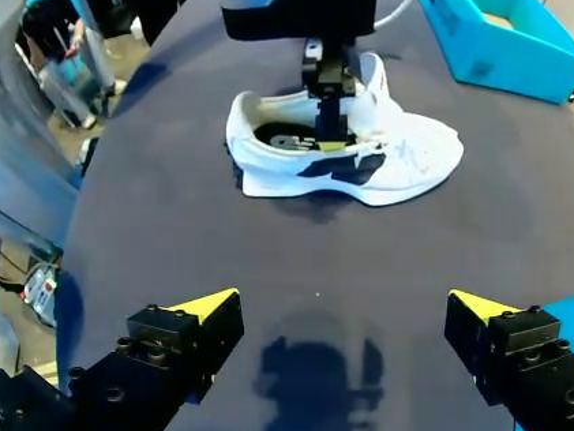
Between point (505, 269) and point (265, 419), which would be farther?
point (505, 269)

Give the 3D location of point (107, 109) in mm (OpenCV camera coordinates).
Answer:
(-1236, -642, 1546)

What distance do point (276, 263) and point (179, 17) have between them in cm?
66.3

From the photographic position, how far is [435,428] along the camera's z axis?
23.0 cm

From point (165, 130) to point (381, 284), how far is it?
38.4cm

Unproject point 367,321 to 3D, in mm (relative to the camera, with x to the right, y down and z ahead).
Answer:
(83, 117, 291)

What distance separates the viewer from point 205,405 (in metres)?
0.270

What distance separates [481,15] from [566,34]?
307 millimetres

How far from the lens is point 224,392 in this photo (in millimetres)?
276

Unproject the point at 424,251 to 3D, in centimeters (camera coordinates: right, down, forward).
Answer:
(16.1, 4.6, 31.2)

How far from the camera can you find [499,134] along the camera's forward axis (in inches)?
14.31

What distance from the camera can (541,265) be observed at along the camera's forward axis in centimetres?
27.8

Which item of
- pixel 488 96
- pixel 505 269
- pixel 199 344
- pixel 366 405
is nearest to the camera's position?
pixel 199 344

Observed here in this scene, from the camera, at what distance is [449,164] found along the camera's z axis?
30.3 centimetres

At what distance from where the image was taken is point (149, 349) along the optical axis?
0.243ft

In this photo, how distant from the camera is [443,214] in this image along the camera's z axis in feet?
1.068

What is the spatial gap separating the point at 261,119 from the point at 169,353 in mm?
284

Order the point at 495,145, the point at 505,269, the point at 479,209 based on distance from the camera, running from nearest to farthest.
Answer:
the point at 505,269 → the point at 479,209 → the point at 495,145

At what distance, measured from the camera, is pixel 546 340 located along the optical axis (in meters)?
0.052

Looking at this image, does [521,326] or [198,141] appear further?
[198,141]

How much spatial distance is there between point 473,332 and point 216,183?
34.3 centimetres

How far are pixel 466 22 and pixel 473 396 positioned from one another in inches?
22.49
